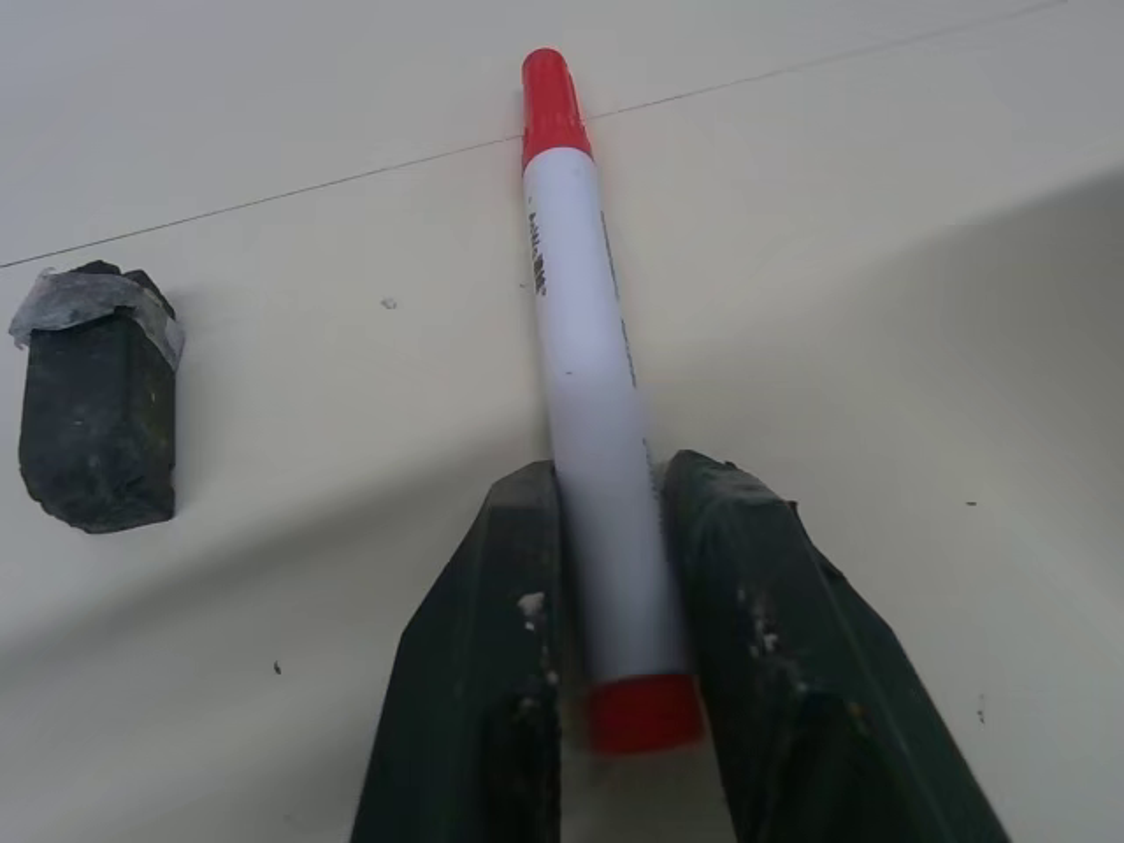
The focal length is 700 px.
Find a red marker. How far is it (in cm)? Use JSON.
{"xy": [589, 389], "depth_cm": 10.4}
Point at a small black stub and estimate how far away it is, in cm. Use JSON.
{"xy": [97, 424], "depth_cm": 9.2}
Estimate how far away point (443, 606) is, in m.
0.068
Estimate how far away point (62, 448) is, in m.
0.090
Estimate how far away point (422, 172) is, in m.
0.136
